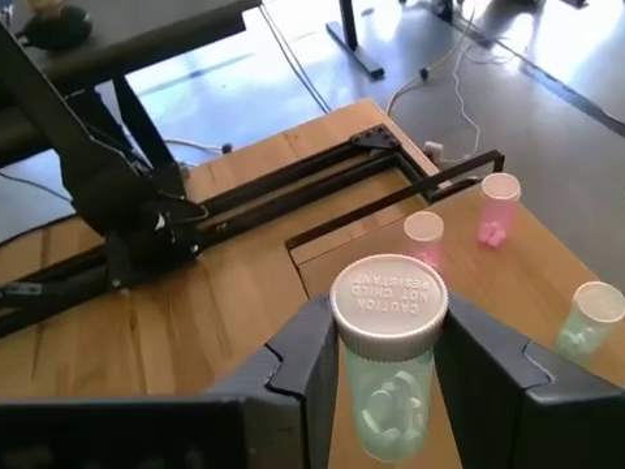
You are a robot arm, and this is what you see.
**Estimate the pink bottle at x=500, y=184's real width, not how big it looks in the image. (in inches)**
1.0 inches.

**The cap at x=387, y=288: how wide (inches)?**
1.0 inches.

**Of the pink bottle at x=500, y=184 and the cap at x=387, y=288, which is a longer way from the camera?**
The pink bottle.

